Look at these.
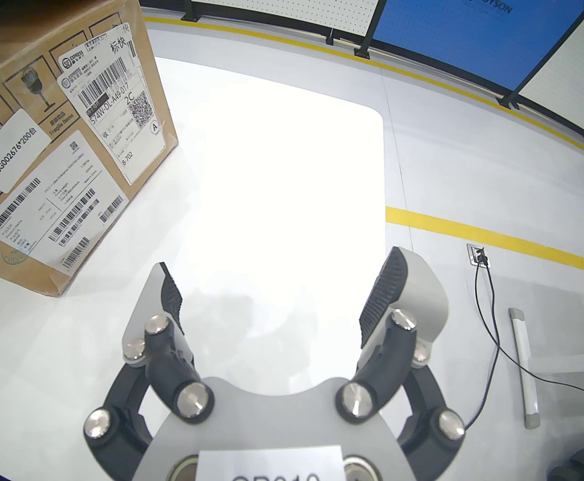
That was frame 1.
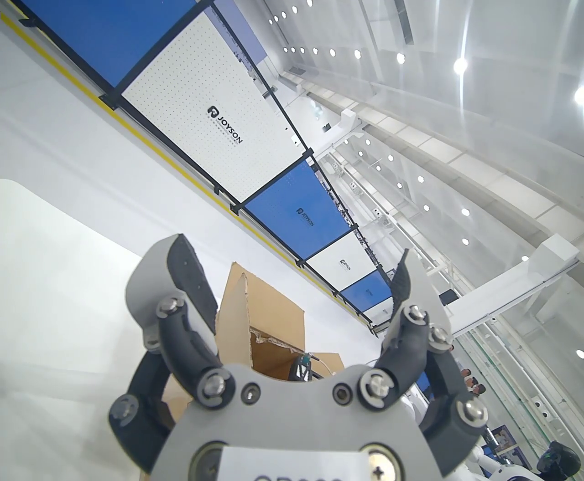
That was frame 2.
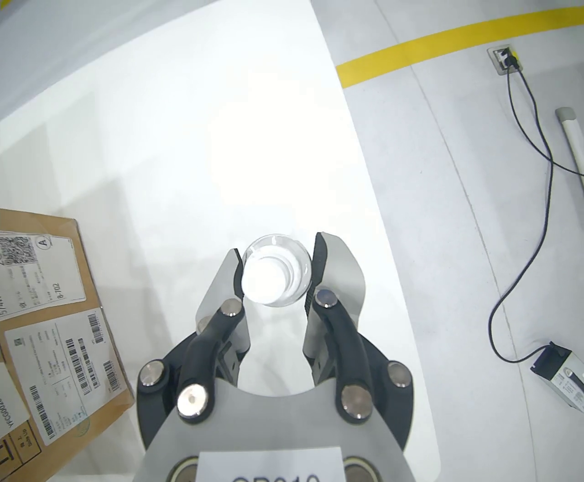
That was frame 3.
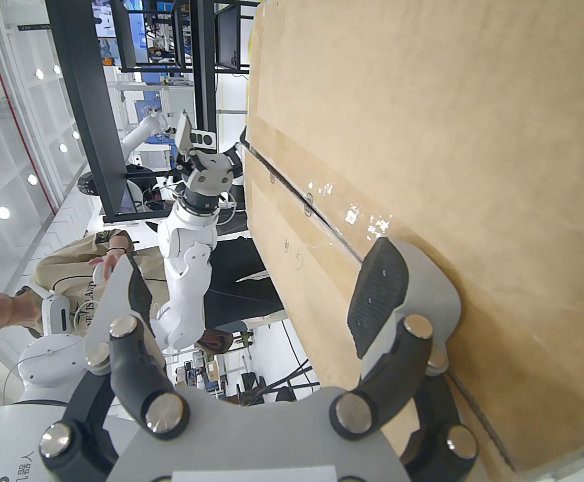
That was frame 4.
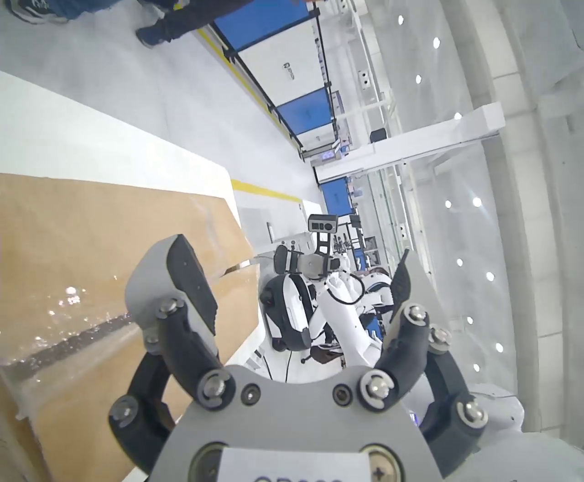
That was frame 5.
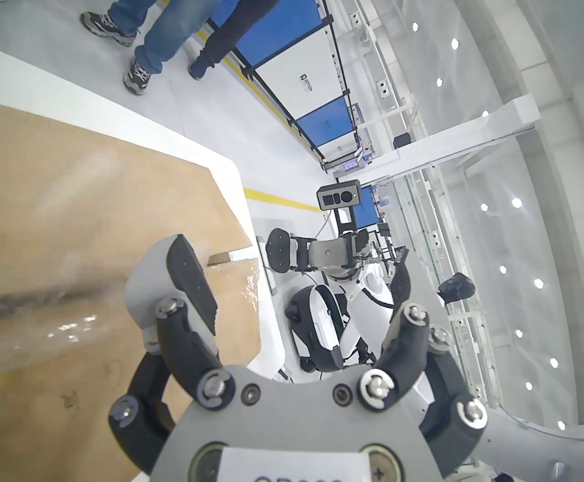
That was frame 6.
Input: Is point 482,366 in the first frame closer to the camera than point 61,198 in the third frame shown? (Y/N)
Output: N
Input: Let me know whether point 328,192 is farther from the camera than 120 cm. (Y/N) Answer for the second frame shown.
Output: Y
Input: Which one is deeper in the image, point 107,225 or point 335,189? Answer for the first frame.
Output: point 335,189
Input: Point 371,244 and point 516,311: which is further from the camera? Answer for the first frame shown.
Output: point 516,311
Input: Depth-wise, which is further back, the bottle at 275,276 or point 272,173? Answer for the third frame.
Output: point 272,173
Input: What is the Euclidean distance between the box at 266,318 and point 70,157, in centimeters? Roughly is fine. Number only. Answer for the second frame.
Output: 160
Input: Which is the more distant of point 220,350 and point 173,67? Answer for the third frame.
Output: point 173,67
